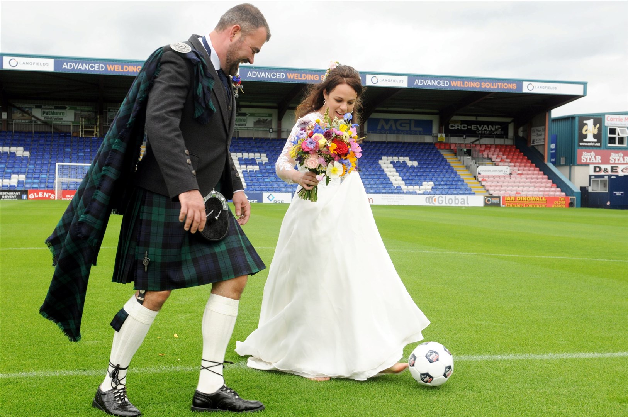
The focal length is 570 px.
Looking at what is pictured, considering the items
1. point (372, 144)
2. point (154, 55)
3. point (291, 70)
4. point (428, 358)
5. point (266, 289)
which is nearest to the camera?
point (154, 55)

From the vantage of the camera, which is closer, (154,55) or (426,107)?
(154,55)

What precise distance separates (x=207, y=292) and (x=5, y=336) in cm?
213

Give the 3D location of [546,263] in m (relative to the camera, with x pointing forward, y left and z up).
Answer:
(8.06, -3.32, -0.79)

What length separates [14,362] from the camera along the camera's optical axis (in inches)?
131

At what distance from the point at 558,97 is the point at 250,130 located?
20134mm

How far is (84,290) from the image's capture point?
2.66 metres

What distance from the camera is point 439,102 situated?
38156 millimetres

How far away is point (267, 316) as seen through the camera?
359cm

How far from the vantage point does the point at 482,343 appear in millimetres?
3934

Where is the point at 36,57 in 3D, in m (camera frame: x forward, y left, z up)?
(29.08, 14.25, 7.76)

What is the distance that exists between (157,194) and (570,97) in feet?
122

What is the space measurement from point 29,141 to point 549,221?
99.7 ft

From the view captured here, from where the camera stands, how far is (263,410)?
2.68 meters

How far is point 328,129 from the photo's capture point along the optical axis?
3.17 meters

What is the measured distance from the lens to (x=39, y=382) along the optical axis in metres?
3.00

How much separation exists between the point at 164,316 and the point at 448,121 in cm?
3733

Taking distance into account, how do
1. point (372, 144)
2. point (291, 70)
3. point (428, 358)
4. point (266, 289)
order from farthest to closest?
point (372, 144) → point (291, 70) → point (266, 289) → point (428, 358)

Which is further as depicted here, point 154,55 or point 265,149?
point 265,149

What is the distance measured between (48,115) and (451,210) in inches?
1033

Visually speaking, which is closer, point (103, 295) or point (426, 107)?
point (103, 295)

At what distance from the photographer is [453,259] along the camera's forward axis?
8.39 metres

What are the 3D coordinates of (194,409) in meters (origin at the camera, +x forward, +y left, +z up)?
(2.68, 0.57, -0.95)
